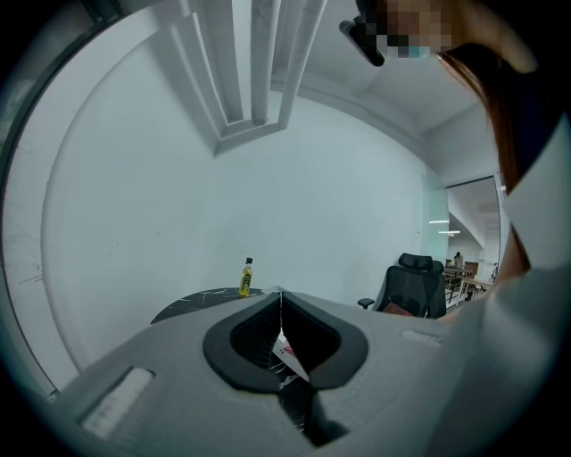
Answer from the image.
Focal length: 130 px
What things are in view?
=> I can see a small bottle of yellow liquid on a dark table, a black office chair, white walls, a glass panel, a person with long hair at the right, and the gripper in front.
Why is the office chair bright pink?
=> The office chair isn't bright pink; it's black.
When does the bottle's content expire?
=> I can't tell from the photo when the bottle's content expires.
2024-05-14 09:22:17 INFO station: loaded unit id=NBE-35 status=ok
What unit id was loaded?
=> The loaded unit id was NBE-35.
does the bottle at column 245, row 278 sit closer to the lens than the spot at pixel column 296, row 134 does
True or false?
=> True.
